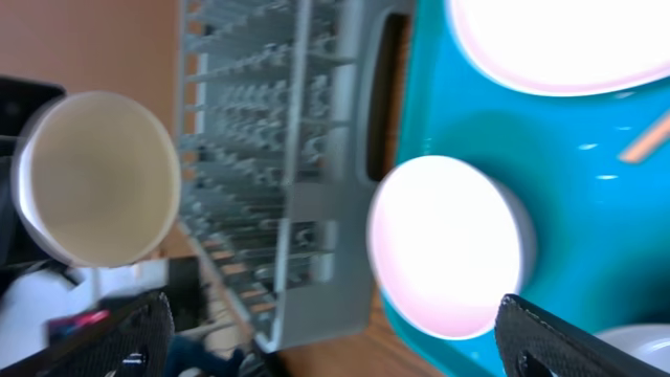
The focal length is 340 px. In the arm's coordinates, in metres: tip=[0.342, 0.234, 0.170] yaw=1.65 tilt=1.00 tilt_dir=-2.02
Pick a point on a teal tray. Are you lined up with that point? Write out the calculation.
Teal tray: pixel (542, 141)
Where the gripper would land if it went straight down: (571, 247)
Gap right in the picture ≈ -0.015 m
Gap up in the picture ≈ 0.064 m
Picture right, in the arm's axes = (cos(yaw), sin(yaw)) = (cos(1.65), sin(1.65)) = (-0.079, 0.997)
Picture up, in the arm's axes = (-sin(yaw), cos(yaw)) = (-0.997, -0.079)
Move = gap right × picture right + gap up × picture up = -0.015 × (-0.079, 0.997) + 0.064 × (-0.997, -0.079) = (-0.063, -0.020) m
Target = tip + move = (0.342, 0.234) + (-0.063, -0.020) = (0.279, 0.214) m
Distance to move = √((-0.063)² + (-0.020)²) = 0.066 m
Lined up (within 0.02 m)? 0.066 ≥ 0.02, so no
